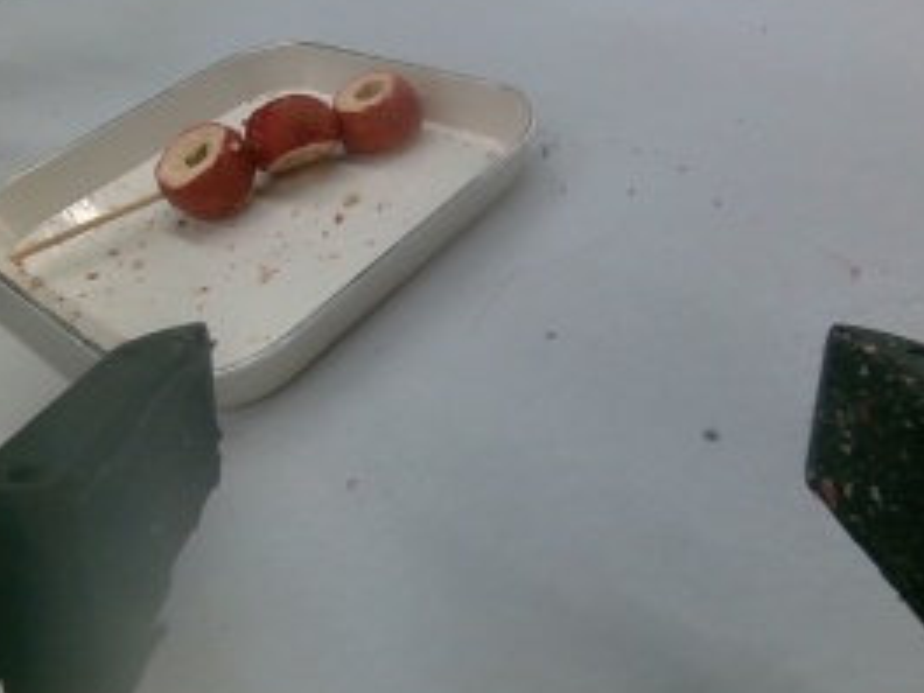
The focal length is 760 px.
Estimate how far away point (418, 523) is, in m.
0.156
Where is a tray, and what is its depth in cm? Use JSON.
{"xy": [281, 271], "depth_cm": 22.0}
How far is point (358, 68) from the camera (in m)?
0.291
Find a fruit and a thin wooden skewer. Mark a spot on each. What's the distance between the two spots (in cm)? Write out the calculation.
Fruit: pixel (379, 110), depth ≈ 24.7 cm
Thin wooden skewer: pixel (82, 229), depth ≈ 24.4 cm
Offset in the image plane ≈ 10.3 cm
Depth offset = 24.7 - 24.4 = 0.3 cm
Distance = sqrt(offset in the image plane^2 + depth offset^2) = sqrt(10.3^2 + 0.3^2) = 10.3 cm
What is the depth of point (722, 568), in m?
0.137
